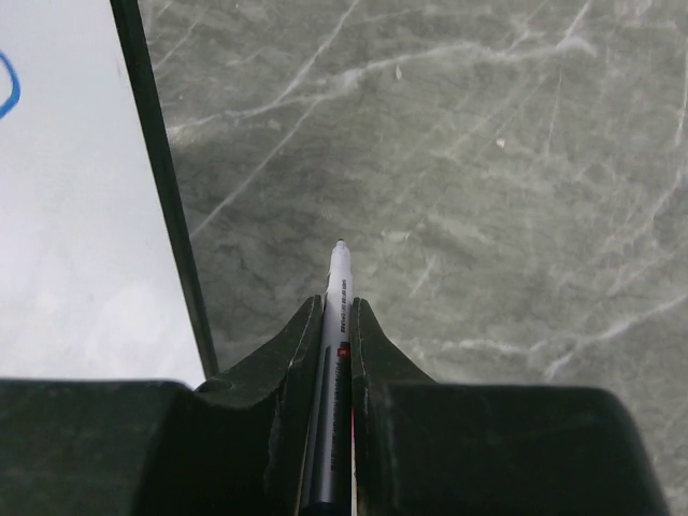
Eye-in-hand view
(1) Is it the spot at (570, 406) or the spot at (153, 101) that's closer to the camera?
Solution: spot at (570, 406)
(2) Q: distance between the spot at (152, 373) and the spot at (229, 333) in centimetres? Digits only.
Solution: 7.6
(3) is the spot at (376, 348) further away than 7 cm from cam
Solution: yes
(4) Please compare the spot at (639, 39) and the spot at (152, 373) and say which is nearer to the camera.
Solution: spot at (152, 373)
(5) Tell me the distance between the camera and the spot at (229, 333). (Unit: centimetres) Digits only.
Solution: 26.7
